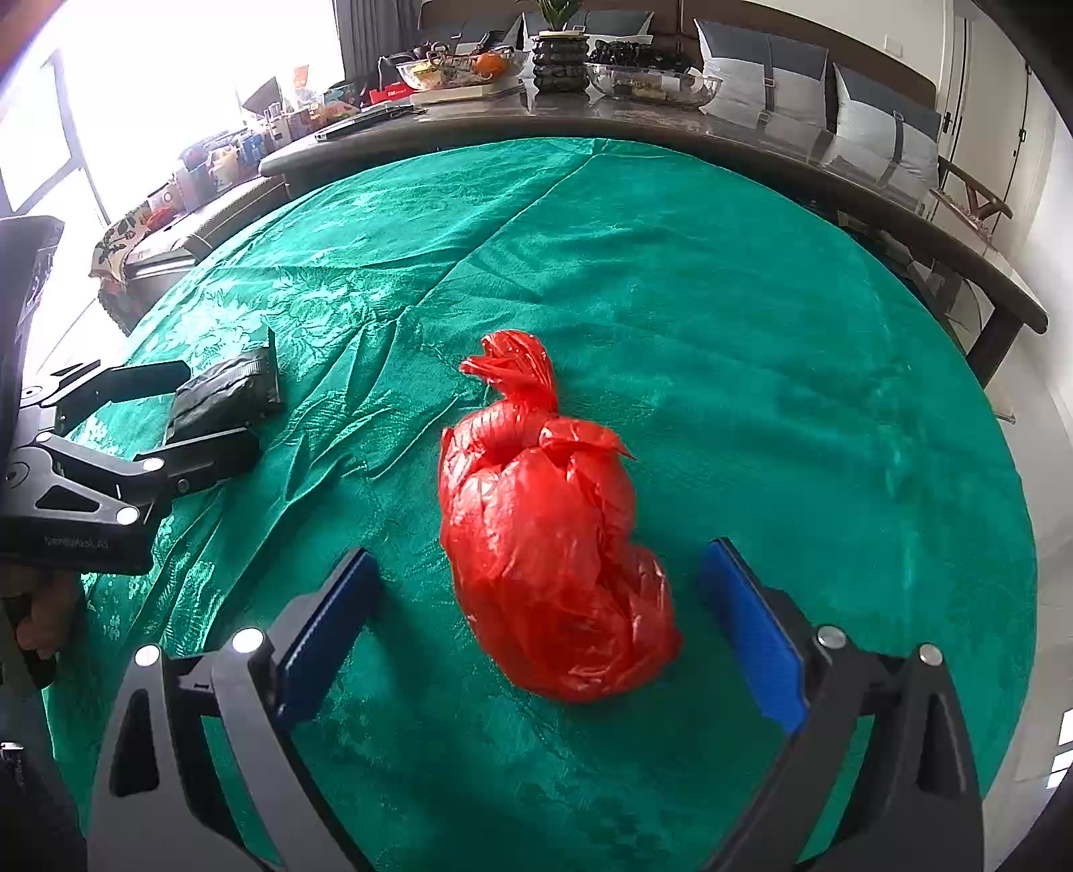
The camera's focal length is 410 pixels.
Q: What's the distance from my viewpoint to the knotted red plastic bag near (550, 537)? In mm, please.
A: about 81 mm
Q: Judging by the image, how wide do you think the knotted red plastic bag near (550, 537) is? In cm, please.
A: about 4.6 cm
